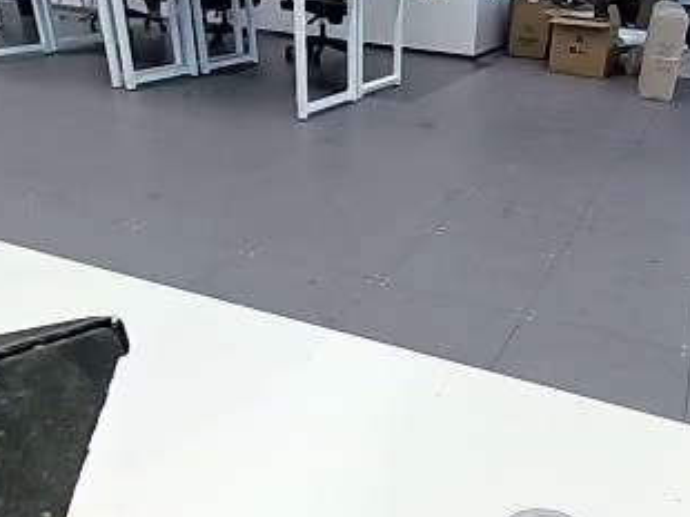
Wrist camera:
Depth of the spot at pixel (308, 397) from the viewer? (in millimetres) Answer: 430
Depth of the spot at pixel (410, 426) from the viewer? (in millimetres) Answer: 400
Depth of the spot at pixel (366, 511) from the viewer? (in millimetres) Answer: 343
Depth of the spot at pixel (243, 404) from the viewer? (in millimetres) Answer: 429
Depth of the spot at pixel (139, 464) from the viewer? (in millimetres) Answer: 387
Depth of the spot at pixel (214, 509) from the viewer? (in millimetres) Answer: 352
